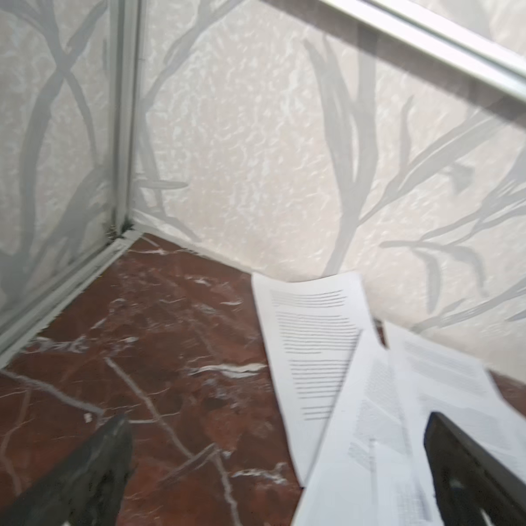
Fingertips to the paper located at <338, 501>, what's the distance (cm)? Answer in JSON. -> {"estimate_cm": 27.6}
